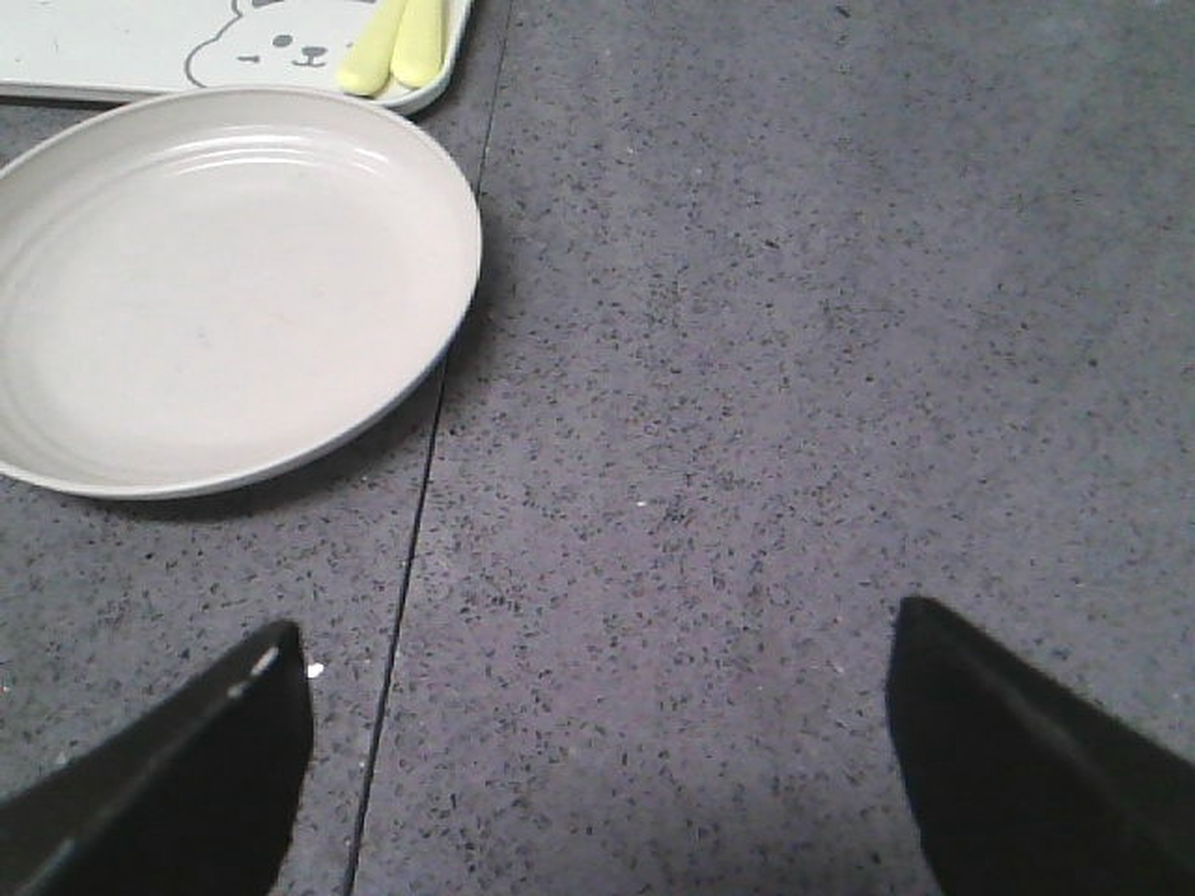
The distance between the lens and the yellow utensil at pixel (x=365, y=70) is 0.415 metres.
